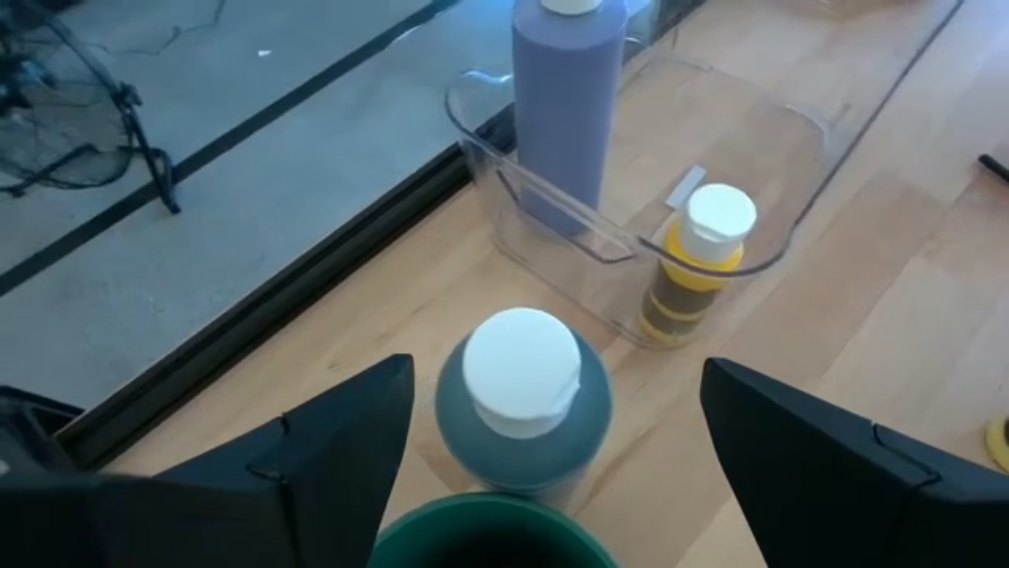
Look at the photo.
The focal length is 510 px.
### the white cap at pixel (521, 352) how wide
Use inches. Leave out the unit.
1.1

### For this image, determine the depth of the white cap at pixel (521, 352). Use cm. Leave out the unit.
11.9

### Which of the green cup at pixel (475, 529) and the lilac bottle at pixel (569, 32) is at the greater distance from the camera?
lilac bottle

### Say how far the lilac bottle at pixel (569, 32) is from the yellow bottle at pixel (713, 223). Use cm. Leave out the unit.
9.7

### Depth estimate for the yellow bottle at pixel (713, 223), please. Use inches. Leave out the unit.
8.1

